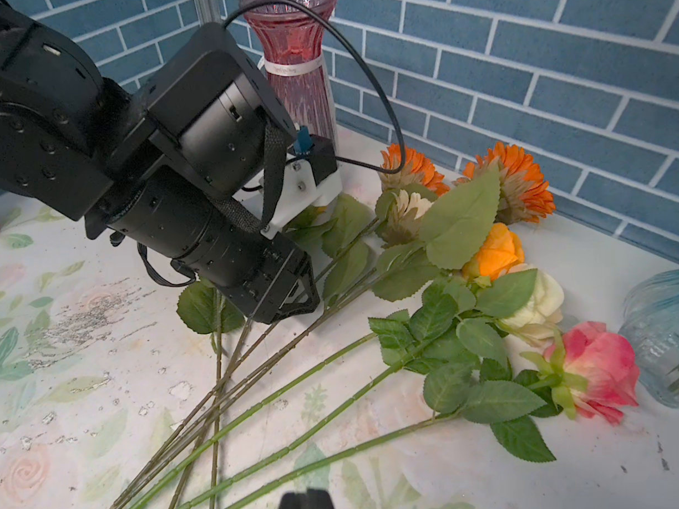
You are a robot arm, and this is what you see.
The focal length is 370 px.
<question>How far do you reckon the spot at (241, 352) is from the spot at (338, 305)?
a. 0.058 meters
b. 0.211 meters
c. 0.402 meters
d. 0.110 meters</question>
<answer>d</answer>
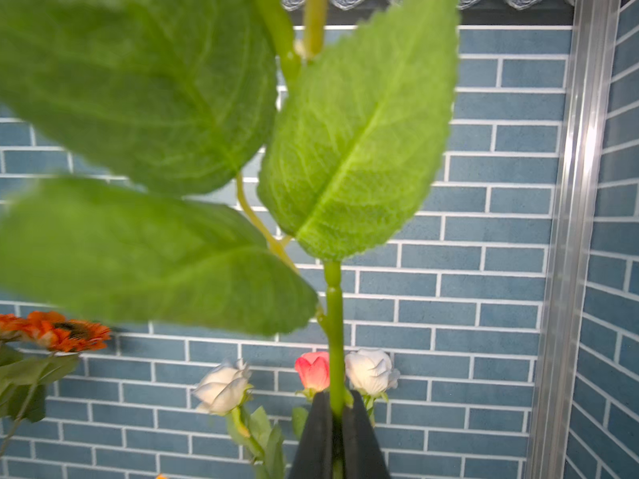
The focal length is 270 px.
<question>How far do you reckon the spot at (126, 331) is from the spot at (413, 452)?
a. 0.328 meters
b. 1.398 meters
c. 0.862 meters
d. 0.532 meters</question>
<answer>d</answer>
